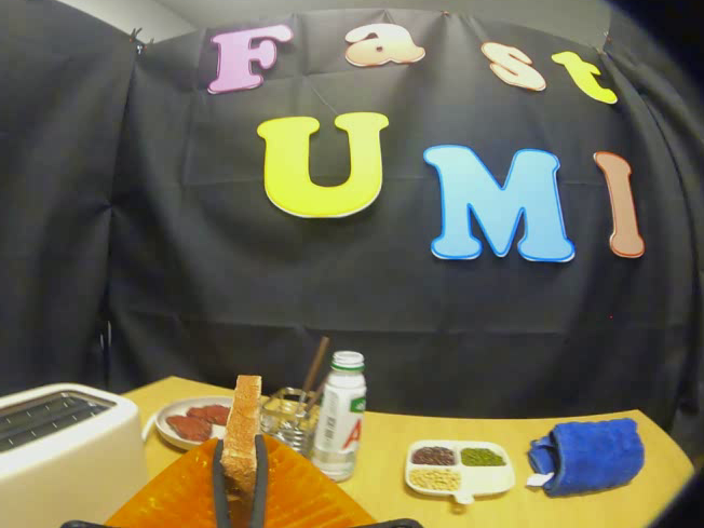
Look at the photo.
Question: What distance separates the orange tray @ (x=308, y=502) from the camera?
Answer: Somewhere near 8.1 centimetres.

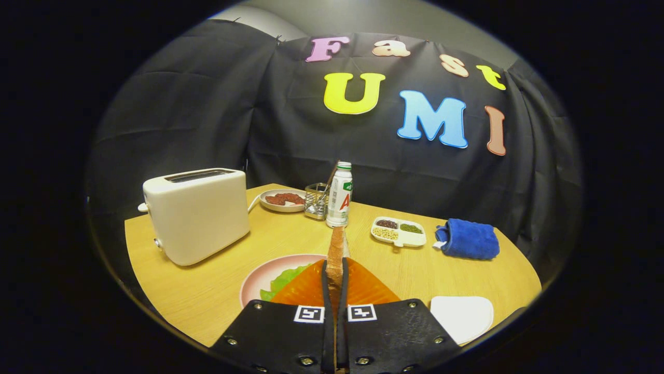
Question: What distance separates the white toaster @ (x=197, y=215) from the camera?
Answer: Somewhere near 21.9 centimetres.

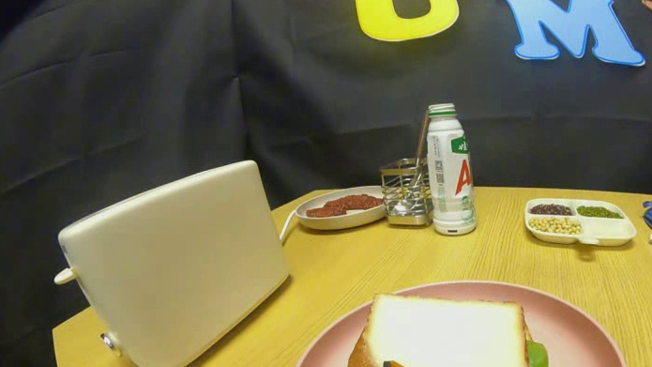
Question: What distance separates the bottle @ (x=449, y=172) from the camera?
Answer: Somewhere near 38.4 centimetres.

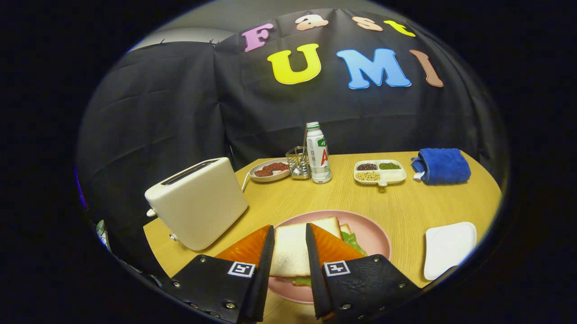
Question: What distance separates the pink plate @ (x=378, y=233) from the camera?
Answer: Somewhere near 18.9 centimetres.

